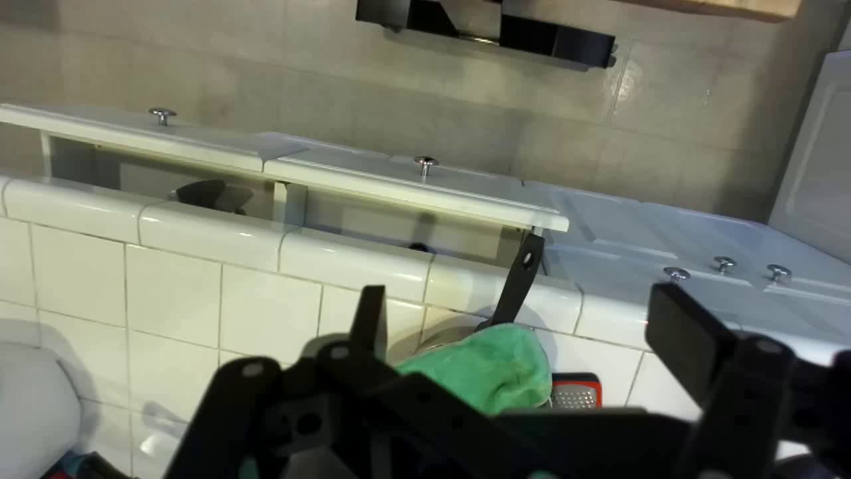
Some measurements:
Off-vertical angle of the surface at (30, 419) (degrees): 12
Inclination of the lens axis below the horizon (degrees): 72
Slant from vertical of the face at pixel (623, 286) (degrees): 2
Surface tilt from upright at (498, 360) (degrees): 78
